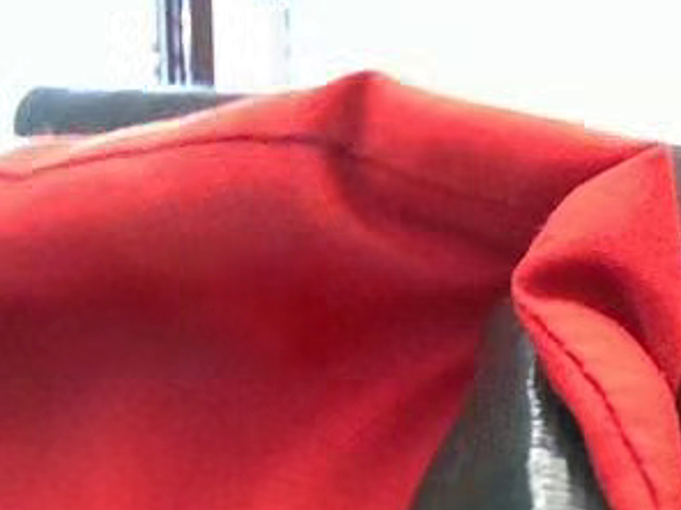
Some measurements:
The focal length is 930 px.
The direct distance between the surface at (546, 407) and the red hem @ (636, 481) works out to 0.8 cm.
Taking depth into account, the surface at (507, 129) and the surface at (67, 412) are 6.0 cm apart.
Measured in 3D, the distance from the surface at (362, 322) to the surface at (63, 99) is 108.8 cm.
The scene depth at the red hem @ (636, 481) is 5.4 cm.
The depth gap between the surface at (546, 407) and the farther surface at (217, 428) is 4.2 cm.
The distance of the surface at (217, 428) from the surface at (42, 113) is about 110.2 cm.
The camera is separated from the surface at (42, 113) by 113.8 cm.
